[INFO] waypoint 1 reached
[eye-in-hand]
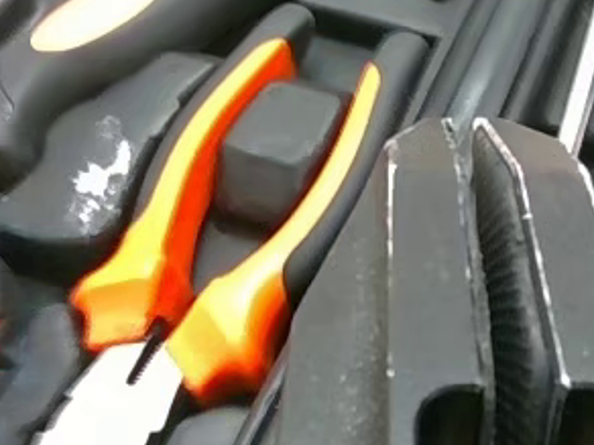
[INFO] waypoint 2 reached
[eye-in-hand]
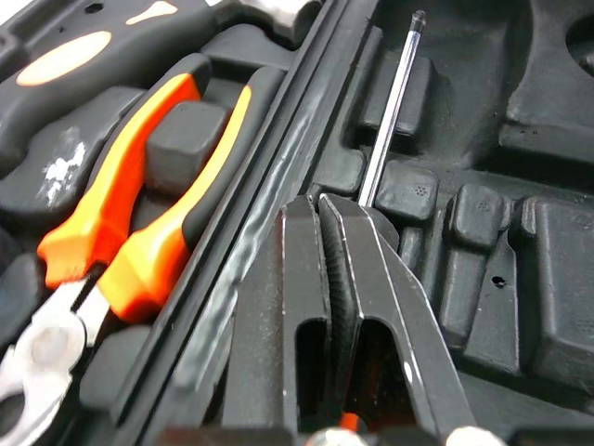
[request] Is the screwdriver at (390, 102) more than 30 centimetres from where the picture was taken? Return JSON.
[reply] {"value": false}
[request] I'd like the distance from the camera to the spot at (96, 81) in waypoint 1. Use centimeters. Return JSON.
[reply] {"value_cm": 21.3}
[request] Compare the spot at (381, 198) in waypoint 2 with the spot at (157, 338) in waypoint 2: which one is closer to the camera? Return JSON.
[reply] {"value": "spot at (157, 338) in waypoint 2"}
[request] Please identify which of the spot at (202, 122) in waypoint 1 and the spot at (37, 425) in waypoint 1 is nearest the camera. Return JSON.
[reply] {"value": "spot at (37, 425) in waypoint 1"}
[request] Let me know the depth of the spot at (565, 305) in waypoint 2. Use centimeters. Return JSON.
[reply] {"value_cm": 9.5}
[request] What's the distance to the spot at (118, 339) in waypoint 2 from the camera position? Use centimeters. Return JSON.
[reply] {"value_cm": 9.8}
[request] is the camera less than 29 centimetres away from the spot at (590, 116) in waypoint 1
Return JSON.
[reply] {"value": true}
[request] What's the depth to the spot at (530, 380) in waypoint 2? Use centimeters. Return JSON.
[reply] {"value_cm": 9.5}
